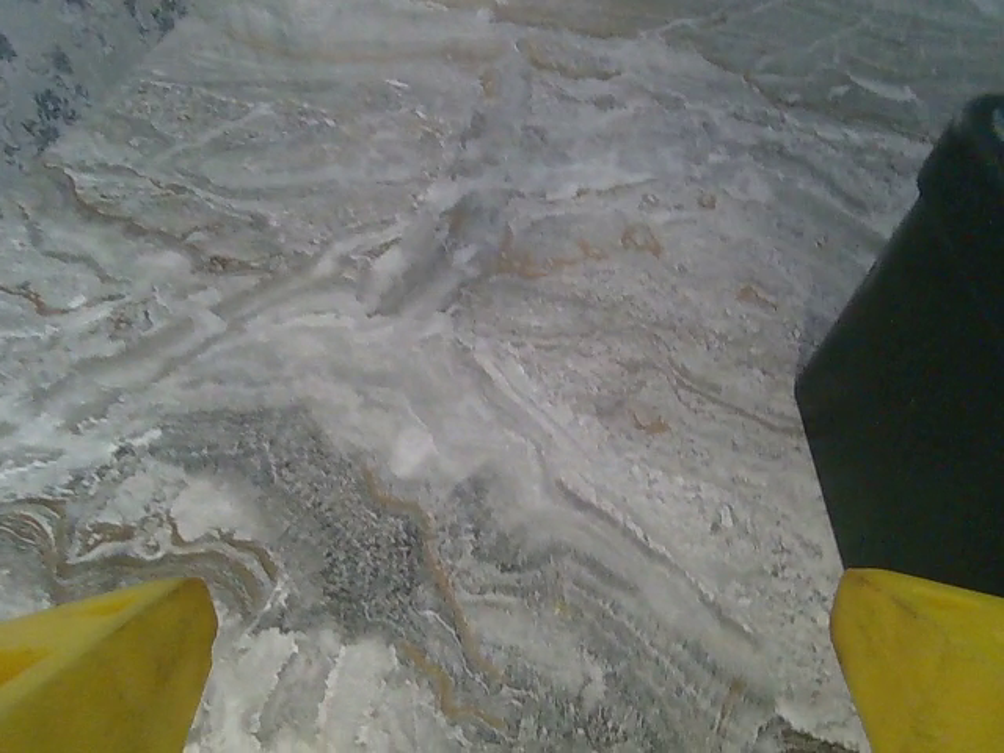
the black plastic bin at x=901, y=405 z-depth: 126 mm
